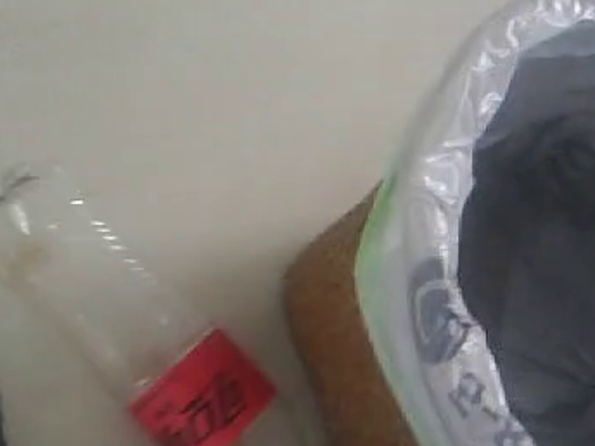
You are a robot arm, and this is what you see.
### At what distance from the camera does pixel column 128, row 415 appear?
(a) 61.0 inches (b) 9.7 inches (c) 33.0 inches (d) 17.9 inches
d

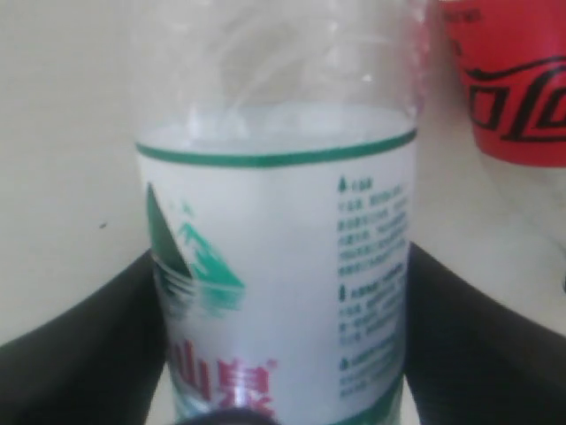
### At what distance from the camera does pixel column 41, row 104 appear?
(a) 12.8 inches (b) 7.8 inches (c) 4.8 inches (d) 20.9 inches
c

